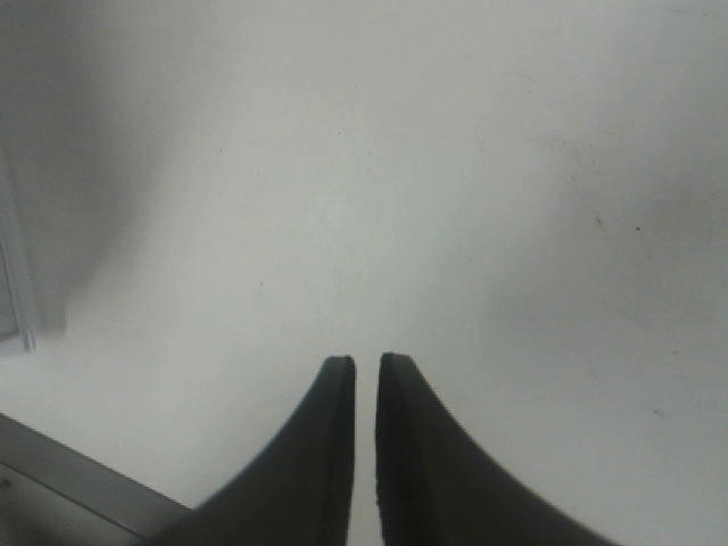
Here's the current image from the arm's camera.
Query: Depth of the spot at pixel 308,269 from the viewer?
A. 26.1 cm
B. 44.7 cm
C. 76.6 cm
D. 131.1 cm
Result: A
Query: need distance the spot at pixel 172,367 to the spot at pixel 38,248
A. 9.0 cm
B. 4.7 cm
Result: A
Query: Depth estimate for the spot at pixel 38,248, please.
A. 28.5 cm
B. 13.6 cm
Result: A
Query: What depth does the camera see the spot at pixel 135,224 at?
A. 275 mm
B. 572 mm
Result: A
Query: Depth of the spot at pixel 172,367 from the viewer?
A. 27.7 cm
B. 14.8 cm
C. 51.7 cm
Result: A
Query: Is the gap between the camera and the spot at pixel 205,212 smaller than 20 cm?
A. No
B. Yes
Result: A
